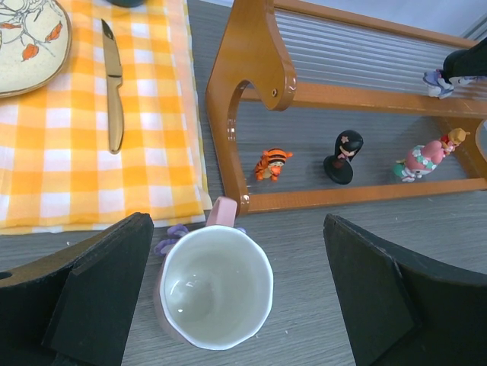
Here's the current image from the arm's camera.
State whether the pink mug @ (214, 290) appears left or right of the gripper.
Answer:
Left.
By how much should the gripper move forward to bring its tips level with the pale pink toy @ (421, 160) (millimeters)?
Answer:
204 mm.
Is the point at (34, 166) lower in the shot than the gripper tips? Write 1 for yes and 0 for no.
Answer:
0.
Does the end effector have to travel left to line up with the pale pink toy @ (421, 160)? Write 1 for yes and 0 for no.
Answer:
0
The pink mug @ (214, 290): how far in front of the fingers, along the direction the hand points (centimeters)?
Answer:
2.9 cm.
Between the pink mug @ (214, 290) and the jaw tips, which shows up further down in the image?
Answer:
The pink mug @ (214, 290).
